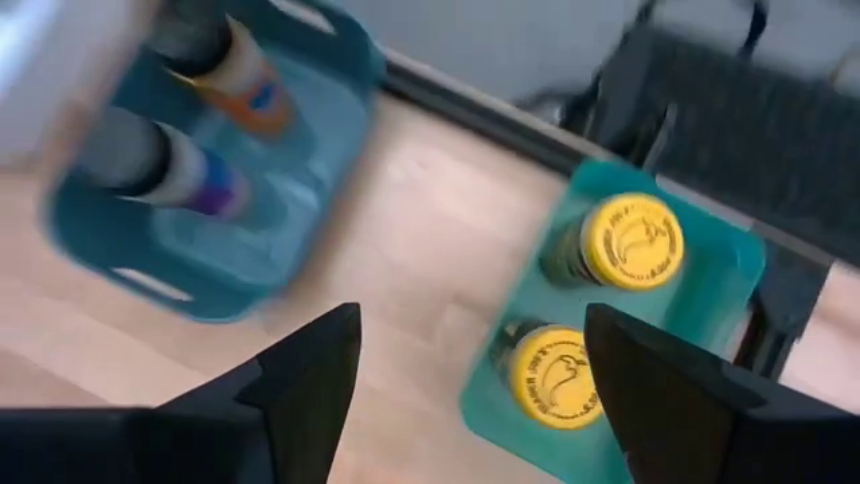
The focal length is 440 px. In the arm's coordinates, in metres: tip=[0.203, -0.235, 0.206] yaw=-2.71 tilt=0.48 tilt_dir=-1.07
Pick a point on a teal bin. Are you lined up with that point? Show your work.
Teal bin: at (733, 291)
Going straight down, the gripper lands at: (459, 302)
Gap right in the picture ~ 0.173 m
Gap up in the picture ~ 0.008 m
Picture right, in the arm's axes = (cos(yaw), sin(yaw)) = (cos(-2.71), sin(-2.71)) = (-0.908, -0.418)
Picture up, in the arm's axes = (-sin(yaw), cos(yaw)) = (0.418, -0.908)
Move = gap right * picture right + gap up * picture up = 0.173 * (-0.908, -0.418) + 0.008 * (0.418, -0.908) = (-0.154, -0.080) m
New position = tip + move = (0.203, -0.235) + (-0.154, -0.080) = (0.049, -0.315) m
Distance to move = sqrt((-0.154)**2 + (-0.080)**2) = 0.174 m
Lined up (within 0.02 m)? 0.174 >= 0.02, so no
